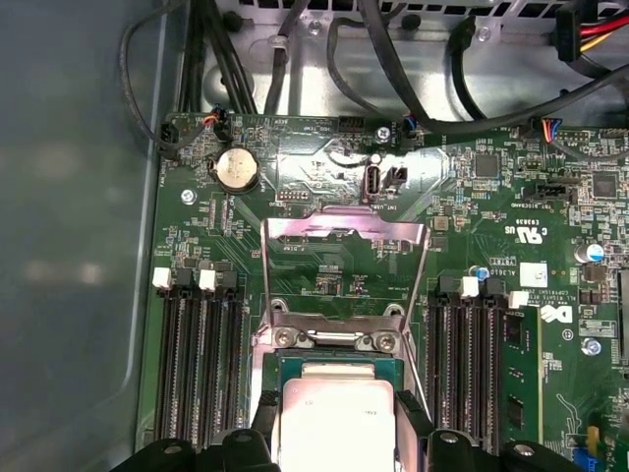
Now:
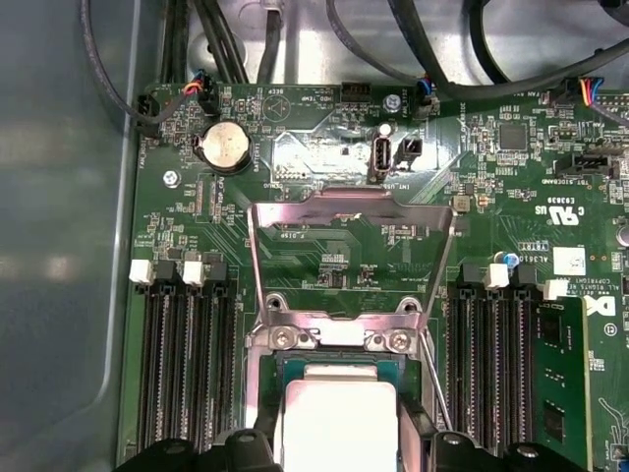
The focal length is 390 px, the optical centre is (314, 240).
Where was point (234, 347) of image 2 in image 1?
[241, 345]
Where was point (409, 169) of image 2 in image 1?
[396, 192]
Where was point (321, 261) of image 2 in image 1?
[319, 271]
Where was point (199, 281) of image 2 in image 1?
[212, 287]
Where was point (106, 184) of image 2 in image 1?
[133, 201]
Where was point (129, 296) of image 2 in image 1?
[149, 298]
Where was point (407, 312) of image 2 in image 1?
[392, 316]
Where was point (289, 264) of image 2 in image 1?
[290, 273]
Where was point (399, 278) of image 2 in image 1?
[386, 287]
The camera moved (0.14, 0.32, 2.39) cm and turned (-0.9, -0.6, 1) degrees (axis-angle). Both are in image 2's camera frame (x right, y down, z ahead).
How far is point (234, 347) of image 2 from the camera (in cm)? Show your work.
Match in image 1: (241, 345)
Lens distortion: small
Without the rotation = (241, 345) rotated by (0.9, 0.6, -1) degrees = (247, 339)
Shift in x = 247 − 234 = 13 px
Pixels from centre = 247 − 314 = -67 px
Depth = (focal length × move right − pixels from centre × move ahead) ÷ shift = (390 × 0.14 − (-67) × 2.39) ÷ 13 = (54.6 − (-160.13)) ÷ 13 = 214.73 ÷ 13 = 16.5 cm
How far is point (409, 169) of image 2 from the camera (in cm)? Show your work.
Match in image 1: (396, 192)
Lens distortion: small
Without the rotation = (396, 192) rotated by (0.9, 0.6, -1) degrees = (400, 184)
Shift in y = 184 − 169 = 15 px
Pixels from centre = 184 − 240 = -56 px
Depth = (focal length × move down − pixels from centre × move ahead) ÷ shift = (390 × 0.32 − (-56) × 2.39) ÷ 15 = (124.8 − (-133.84)) ÷ 15 = 258.64 ÷ 15 = 17.2 cm
